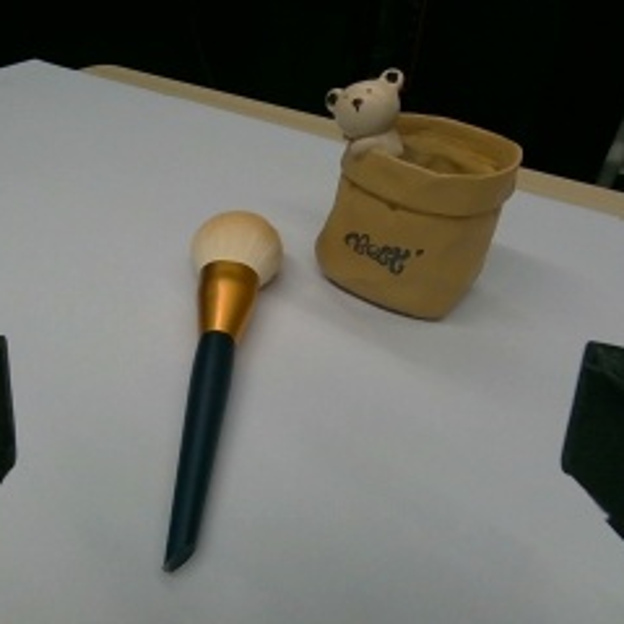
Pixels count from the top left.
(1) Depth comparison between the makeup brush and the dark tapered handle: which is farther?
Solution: The makeup brush, by depth.
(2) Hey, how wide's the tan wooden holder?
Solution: Around 72 mm across.
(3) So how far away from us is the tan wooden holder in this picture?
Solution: Close to 250 mm.
